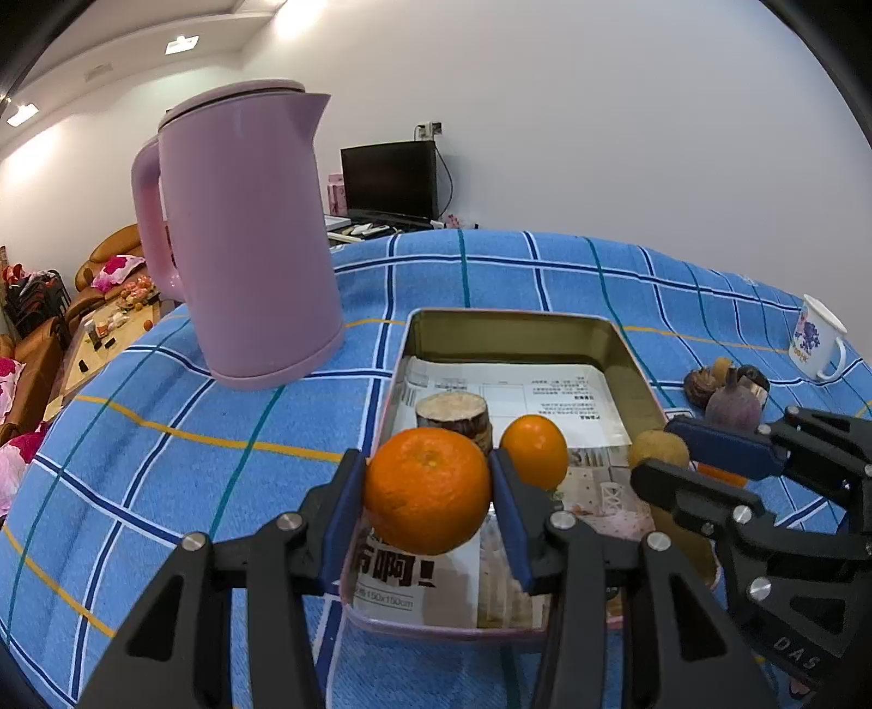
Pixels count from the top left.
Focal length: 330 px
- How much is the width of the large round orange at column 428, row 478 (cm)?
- roughly 4.1 cm
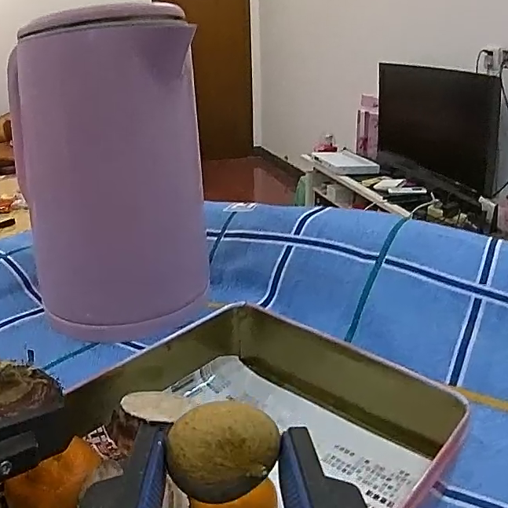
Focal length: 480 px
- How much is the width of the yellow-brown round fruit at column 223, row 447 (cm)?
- roughly 2.7 cm
